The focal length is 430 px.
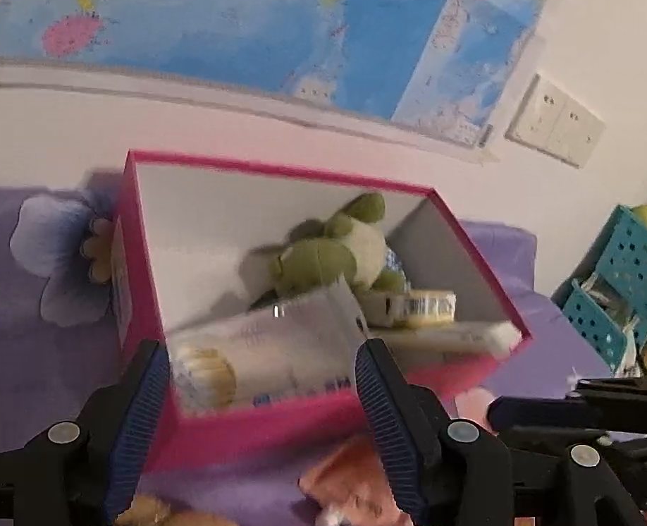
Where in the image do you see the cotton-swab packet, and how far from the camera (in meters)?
[261,355], 0.268 meters

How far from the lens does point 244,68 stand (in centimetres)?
28.2

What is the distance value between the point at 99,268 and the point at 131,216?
0.322 ft

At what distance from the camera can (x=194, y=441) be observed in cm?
18.4

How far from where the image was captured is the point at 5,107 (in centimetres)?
21.5

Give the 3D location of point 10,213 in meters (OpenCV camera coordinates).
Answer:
(-0.212, -0.032, 0.239)

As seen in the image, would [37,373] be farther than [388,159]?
No

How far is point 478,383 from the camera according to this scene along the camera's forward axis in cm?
39.8

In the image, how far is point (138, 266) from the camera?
0.212 meters

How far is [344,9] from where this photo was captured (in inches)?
11.03

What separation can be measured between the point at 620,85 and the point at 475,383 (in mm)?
523

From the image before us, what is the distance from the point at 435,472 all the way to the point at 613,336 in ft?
3.306

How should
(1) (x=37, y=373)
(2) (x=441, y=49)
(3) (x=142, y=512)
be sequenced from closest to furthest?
1. (3) (x=142, y=512)
2. (1) (x=37, y=373)
3. (2) (x=441, y=49)

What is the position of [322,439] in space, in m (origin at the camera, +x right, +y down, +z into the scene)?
(0.002, 0.120, 0.280)

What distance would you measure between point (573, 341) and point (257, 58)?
0.548 meters

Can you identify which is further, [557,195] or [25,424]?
[557,195]

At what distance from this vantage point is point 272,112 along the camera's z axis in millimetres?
319

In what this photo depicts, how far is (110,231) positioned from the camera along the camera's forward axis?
11.30 inches
